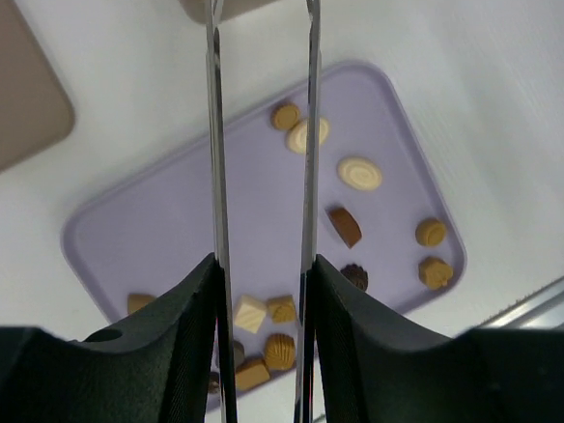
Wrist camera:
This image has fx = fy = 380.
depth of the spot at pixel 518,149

333 mm

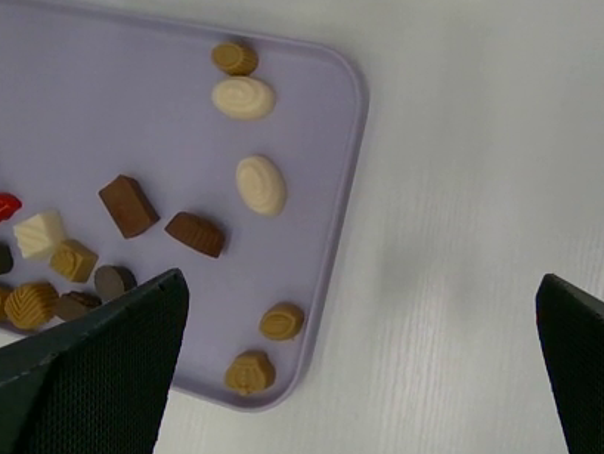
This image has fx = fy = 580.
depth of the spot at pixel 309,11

352 mm

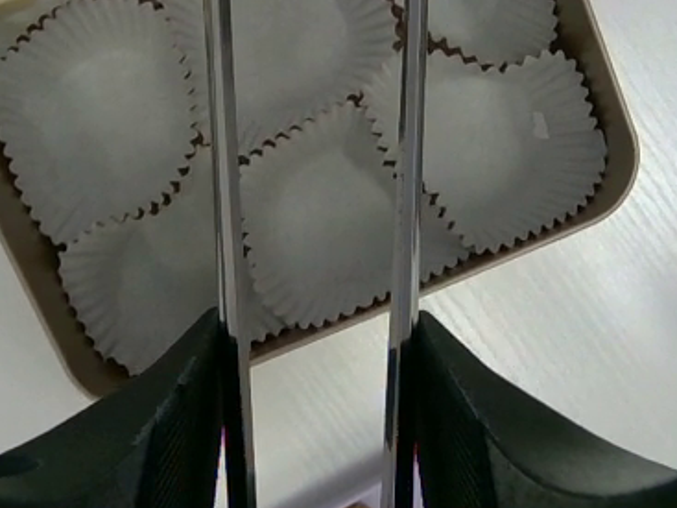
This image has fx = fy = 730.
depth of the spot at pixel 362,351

274 mm

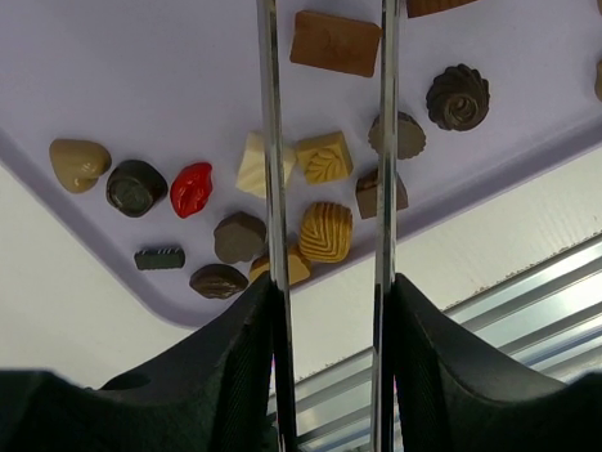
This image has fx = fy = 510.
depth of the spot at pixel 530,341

299 mm

